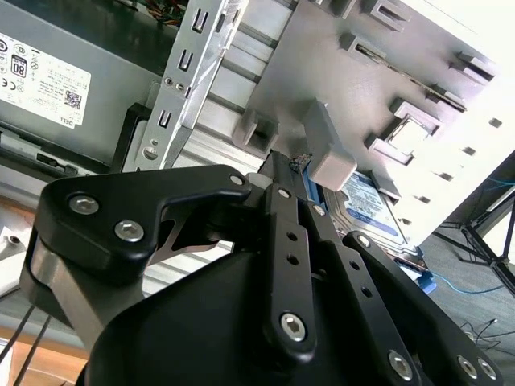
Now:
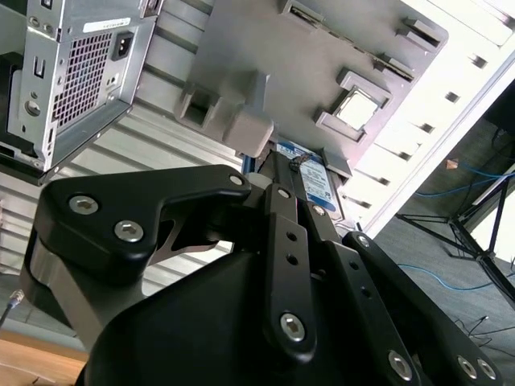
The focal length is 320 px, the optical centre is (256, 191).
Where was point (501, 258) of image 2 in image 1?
[512, 262]
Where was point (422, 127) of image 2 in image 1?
[464, 150]
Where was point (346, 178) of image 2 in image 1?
[396, 200]
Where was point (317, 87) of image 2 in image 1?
[371, 114]
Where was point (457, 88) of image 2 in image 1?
[501, 115]
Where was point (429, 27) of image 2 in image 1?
[483, 63]
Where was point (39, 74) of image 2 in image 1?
[163, 124]
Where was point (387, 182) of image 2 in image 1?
[428, 201]
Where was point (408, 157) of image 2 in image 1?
[450, 178]
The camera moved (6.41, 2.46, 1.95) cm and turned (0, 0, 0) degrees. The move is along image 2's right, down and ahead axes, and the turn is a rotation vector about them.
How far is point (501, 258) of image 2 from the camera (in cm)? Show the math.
Match in image 1: (512, 262)
Lens distortion: small
Without the rotation = (512, 262) rotated by (0, 0, 0) degrees = (512, 262)
Disparity in x = 512 - 501 = 11 px
Pixels from centre = 512 - 256 = 256 px
Depth = (focal length * move right - pixels from centre * move ahead) / disparity = (320 * 6.41 - 256 * 1.95) / 11 = (2051.2 - 499.2) / 11 = 1552 / 11 = 141.1 cm
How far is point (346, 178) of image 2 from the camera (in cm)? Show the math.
Match in image 1: (396, 200)
Lens distortion: small
Without the rotation = (396, 200) rotated by (0, 0, 0) degrees = (396, 200)
Disparity in x = 396 - 346 = 50 px
Pixels from centre = 396 - 256 = 140 px
Depth = (focal length * move right - pixels from centre * move ahead) / disparity = (320 * 6.41 - 140 * 1.95) / 50 = (2051.2 - 273) / 50 = 1778.2 / 50 = 35.6 cm
